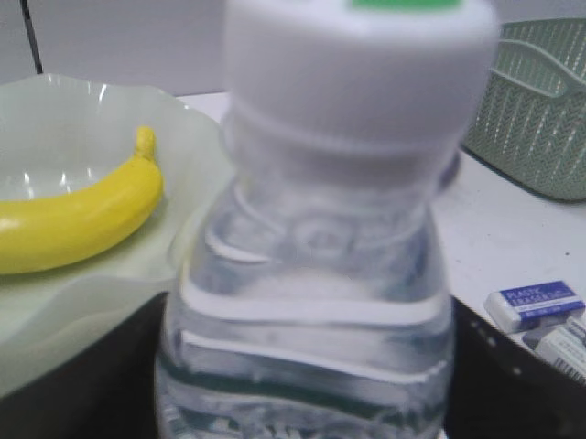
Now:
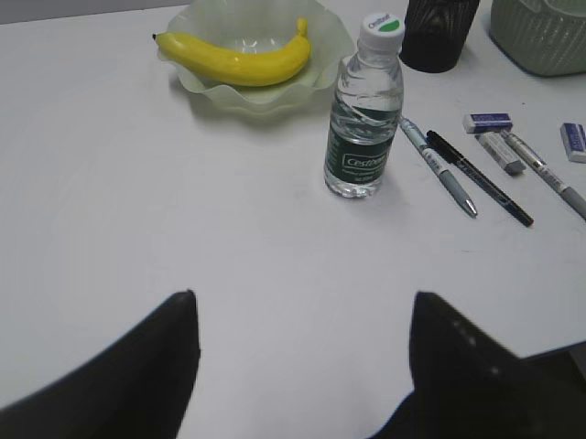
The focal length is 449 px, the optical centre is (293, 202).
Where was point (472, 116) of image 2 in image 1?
[506, 295]
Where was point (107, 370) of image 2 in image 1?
on the gripper
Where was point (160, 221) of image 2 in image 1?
out of view
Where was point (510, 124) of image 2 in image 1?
[580, 305]
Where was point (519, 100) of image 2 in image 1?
[557, 246]
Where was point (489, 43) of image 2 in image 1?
[462, 155]
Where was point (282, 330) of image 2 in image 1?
out of view
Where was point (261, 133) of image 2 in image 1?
hidden
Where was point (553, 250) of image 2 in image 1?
out of view
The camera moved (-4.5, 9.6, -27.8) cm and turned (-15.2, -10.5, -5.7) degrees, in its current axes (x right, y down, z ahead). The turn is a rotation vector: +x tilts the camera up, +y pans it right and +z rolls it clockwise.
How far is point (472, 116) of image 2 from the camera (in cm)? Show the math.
Match in image 1: (506, 295)
Lens distortion: small
Corrected for the turn = (506, 295) rotated by (15.2, 10.5, 5.7) degrees = (604, 205)
Shift in x = 604 − 472 = 132 px
Pixels from centre = 604 − 293 = 311 px
Depth = (focal length × move right − pixels from centre × move ahead) ÷ shift = (449 × (-4.5) − 311 × (-27.8)) ÷ 132 = (-2020.5 − (-8645.8)) ÷ 132 = 6625.3 ÷ 132 = 50.2 cm
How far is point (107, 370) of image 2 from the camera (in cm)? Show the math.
Match in image 1: it moves with the camera, so can't triangulate
Estimated depth ≈ 8.0 cm
